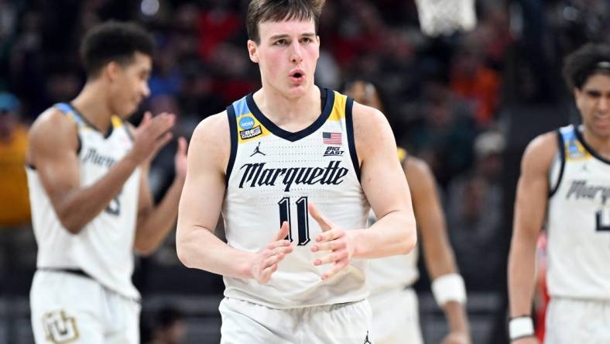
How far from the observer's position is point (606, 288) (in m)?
12.1

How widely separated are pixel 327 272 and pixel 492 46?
24.5 meters

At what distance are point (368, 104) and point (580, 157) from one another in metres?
2.89

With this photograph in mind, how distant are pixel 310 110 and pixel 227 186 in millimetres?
511

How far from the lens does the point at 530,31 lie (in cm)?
2066

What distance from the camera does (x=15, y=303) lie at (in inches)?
921

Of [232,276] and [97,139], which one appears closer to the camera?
[232,276]

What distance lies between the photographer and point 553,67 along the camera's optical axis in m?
20.6

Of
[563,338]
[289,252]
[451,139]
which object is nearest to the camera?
[289,252]

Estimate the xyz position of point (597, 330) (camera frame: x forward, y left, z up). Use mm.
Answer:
(12047, -1594, -863)

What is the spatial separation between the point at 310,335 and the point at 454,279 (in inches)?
252

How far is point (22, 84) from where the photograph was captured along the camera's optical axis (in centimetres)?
2977

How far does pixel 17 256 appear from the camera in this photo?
79.7ft

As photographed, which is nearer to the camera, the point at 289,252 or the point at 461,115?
the point at 289,252

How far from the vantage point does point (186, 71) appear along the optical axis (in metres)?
31.0

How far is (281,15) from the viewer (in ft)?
31.5

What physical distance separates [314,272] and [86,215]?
3.89 m

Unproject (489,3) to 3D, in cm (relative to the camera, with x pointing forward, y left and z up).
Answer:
(3481, -291, 265)

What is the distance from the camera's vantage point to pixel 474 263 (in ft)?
85.4

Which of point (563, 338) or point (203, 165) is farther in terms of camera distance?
point (563, 338)

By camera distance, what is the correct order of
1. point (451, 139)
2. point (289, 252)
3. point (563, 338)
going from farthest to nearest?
point (451, 139) → point (563, 338) → point (289, 252)

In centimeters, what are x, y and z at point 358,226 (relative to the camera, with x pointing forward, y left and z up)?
(983, -24, -24)

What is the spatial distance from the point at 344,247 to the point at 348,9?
25846 mm
